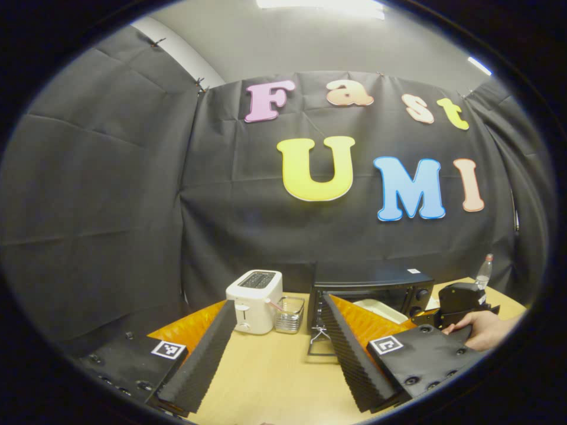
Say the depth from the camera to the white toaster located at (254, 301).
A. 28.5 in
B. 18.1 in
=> B.
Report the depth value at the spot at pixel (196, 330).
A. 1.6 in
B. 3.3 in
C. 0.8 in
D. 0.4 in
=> B.
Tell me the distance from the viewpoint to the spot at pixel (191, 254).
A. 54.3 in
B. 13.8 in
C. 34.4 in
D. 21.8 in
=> C.
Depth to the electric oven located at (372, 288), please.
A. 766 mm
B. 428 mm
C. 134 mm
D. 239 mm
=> B.
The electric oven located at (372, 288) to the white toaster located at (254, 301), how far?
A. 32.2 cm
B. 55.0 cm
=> A.
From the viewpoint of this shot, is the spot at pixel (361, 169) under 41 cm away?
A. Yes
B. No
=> B.
